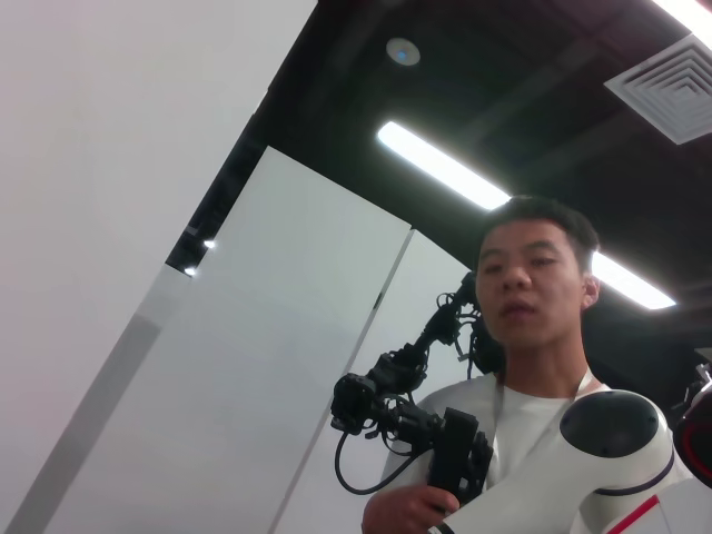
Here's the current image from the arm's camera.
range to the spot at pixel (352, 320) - 144 centimeters
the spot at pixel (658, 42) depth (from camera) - 287 centimeters
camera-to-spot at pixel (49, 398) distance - 71 centimeters
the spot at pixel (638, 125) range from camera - 335 centimeters
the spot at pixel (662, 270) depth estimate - 435 centimeters
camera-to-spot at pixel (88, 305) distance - 74 centimeters
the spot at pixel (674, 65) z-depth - 280 centimeters
